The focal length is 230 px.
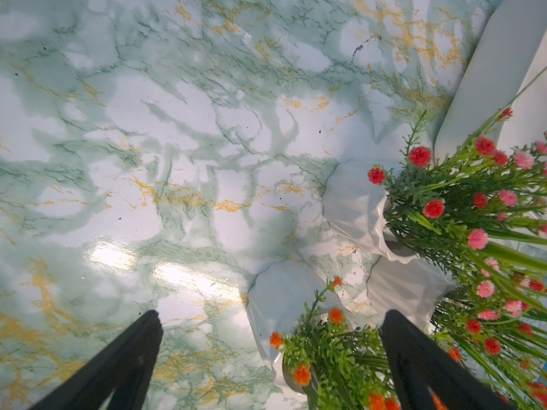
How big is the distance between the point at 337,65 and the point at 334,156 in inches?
3.56

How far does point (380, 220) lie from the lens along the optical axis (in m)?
0.20

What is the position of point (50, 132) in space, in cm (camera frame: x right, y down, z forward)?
(-17.1, -5.2, 16.7)

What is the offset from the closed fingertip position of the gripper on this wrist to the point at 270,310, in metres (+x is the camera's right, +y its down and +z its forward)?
(0.000, 0.041, 0.110)

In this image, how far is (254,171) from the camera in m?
0.23

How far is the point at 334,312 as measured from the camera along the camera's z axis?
0.14 meters

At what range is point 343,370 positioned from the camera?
13.3cm

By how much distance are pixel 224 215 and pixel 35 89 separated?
0.17m

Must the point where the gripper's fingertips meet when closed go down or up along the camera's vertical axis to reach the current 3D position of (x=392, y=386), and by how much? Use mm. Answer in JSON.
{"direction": "down", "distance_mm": 48}

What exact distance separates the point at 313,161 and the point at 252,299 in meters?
0.15

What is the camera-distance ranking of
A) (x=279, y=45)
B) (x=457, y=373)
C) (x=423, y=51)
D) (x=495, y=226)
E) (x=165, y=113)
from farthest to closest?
(x=423, y=51)
(x=279, y=45)
(x=165, y=113)
(x=495, y=226)
(x=457, y=373)

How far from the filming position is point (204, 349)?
253 millimetres

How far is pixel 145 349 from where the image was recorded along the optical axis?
0.09 m

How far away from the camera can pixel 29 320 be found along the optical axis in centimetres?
18.7

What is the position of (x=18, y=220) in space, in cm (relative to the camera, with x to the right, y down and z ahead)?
(-19.7, 1.1, 17.1)

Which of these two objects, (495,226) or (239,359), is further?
(239,359)

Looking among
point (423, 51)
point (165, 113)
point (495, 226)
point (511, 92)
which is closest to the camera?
point (495, 226)

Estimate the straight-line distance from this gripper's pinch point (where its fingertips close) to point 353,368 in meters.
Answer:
0.07

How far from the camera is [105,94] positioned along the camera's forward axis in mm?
174

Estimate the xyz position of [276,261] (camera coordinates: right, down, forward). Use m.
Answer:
(0.004, 0.059, 0.264)

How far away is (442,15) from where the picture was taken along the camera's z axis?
0.913 ft

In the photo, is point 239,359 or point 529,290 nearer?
point 529,290

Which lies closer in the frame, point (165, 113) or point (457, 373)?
point (457, 373)

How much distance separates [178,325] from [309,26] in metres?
0.31

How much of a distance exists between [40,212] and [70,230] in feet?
0.08

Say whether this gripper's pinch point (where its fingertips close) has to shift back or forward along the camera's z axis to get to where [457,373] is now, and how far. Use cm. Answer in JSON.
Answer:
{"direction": "back", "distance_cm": 3.1}

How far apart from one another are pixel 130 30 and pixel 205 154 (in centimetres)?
10.6
